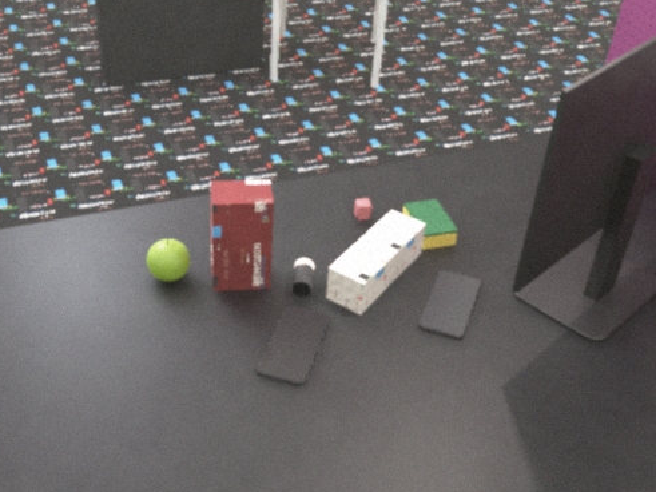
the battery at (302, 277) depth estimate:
5 ft.
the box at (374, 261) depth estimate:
5 ft.
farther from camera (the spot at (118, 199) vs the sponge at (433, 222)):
The spot at (118, 199).
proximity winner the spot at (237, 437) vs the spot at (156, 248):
The spot at (237, 437).
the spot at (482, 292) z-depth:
5 ft.
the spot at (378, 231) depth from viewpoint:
5 ft.
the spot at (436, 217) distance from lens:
5 ft.
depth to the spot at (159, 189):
9 ft.
